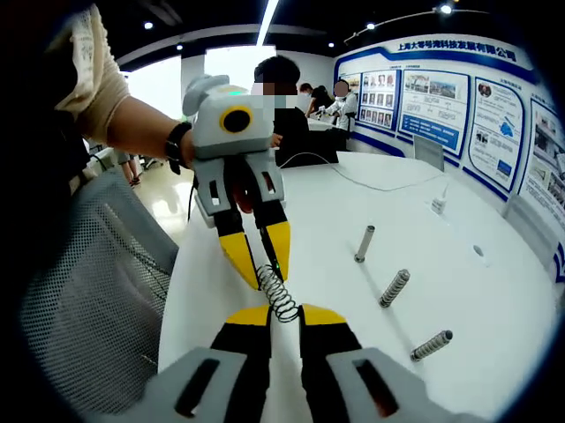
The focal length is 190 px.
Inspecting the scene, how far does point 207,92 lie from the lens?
0.406ft

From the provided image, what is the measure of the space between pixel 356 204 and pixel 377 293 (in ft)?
0.732

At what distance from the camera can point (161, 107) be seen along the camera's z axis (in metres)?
3.013

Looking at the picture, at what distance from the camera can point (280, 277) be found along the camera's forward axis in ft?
0.454

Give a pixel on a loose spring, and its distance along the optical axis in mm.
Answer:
[275,293], 128 mm

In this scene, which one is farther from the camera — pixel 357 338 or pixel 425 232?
pixel 425 232

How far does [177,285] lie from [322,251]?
20.7cm

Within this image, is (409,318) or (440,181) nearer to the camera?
(409,318)

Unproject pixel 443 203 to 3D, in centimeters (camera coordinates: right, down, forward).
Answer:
(40.3, -3.9, 34.9)

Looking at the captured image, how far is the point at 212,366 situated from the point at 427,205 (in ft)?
1.818

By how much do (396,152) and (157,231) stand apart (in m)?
3.085

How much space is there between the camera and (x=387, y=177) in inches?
21.63

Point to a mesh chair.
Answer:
(80, 292)

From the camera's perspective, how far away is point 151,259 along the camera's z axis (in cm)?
21.9

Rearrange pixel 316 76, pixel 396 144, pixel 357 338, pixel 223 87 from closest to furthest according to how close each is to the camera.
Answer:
pixel 223 87 → pixel 357 338 → pixel 396 144 → pixel 316 76

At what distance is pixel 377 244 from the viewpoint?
27.9 cm

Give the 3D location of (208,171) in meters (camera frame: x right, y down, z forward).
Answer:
(-0.072, -0.043, 0.158)

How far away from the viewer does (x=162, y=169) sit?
2.853 metres

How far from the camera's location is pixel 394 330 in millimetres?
154
